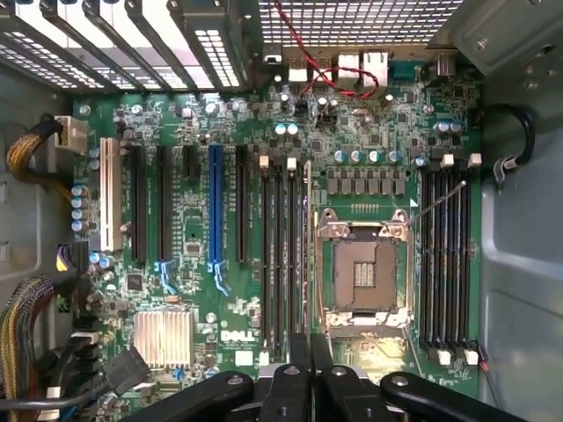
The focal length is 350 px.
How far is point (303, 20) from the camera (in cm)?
20.5
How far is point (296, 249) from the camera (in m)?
0.273
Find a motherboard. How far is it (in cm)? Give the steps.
Pixel: (249, 220)
Endpoints: (89, 258), (479, 235)
Apparent span = √((479 - 89)² + (258 - 235)²) = 391 px
Physical span ≈ 30.7 cm
Distance = focal length × physical span / apparent span = 350 × 30.7 / 391 = 27.5 cm
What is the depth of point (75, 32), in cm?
18.1
